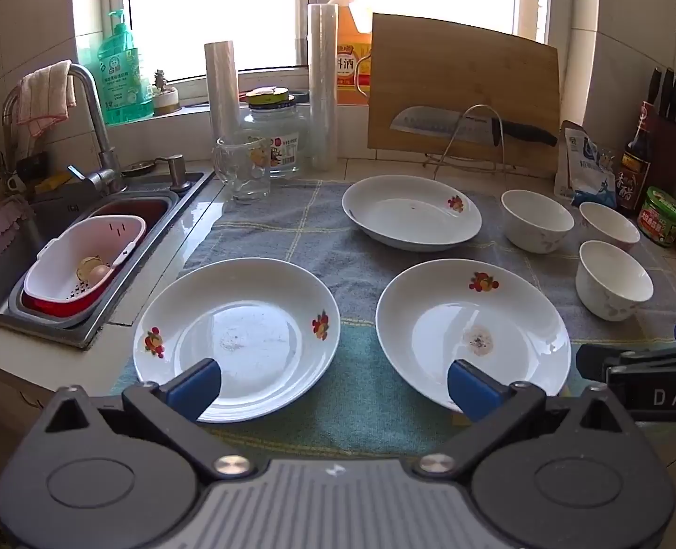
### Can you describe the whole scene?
This is a kitchen counter beneath a bright window, with white dishes laid out on a cloth and a sink on the left. A cutting board, a knife, jars and bottles stand toward the back. Dark gripper parts with blue pads are visible in the foreground.

### does the pink colander @ (x=83, y=265) sit further than 90cm away from the lens
nope

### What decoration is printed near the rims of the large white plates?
They have small red and yellow floral or fruit-like motifs near their rims.

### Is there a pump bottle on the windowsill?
Yes, a green one.

### hey which is further back, the point at (x=295, y=144) or the grey-and-teal checked towel @ (x=291, y=227)
Answer in a sentence.
Of the point at (x=295, y=144) and the grey-and-teal checked towel @ (x=291, y=227), the more distant from the viewpoint is the point at (x=295, y=144).

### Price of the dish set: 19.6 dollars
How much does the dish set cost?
The dish set costs 19.6 dollars.

